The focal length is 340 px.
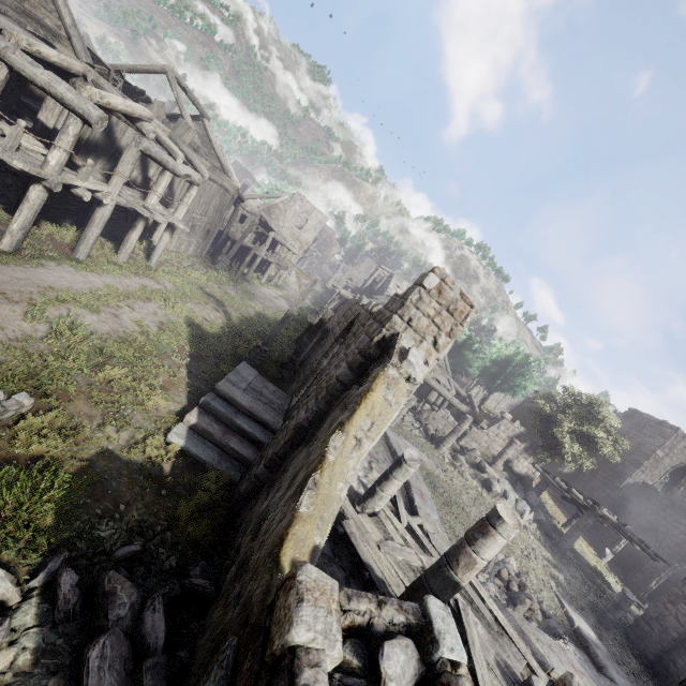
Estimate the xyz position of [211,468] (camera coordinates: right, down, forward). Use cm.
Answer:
(-323, 310, 845)

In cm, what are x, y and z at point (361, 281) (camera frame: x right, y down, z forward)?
(428, -1407, 7831)

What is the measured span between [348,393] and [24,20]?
16301 mm

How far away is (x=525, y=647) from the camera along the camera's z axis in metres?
8.24

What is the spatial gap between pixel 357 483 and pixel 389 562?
318 cm

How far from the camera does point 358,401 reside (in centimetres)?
601

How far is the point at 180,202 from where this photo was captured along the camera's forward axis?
53.5 feet

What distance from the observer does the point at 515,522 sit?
571 centimetres

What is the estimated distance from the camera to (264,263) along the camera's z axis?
41.9 meters

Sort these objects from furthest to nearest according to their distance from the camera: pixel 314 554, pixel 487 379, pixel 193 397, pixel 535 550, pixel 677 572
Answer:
pixel 487 379 > pixel 677 572 > pixel 535 550 > pixel 193 397 > pixel 314 554

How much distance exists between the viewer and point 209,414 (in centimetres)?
979

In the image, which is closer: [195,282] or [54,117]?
[54,117]

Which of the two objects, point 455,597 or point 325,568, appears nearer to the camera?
point 325,568

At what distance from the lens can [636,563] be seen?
83.9ft

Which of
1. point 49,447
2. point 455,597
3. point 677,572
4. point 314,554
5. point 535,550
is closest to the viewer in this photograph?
point 314,554

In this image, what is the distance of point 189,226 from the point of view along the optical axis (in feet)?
73.4

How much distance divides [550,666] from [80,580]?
36.9 ft

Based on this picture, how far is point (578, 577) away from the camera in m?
17.4

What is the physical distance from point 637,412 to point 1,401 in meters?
38.2

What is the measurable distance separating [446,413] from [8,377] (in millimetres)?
21492

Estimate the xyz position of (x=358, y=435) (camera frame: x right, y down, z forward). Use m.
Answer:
(0.28, 1.65, 6.11)

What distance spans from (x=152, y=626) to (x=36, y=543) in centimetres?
208

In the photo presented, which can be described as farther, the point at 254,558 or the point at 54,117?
the point at 54,117
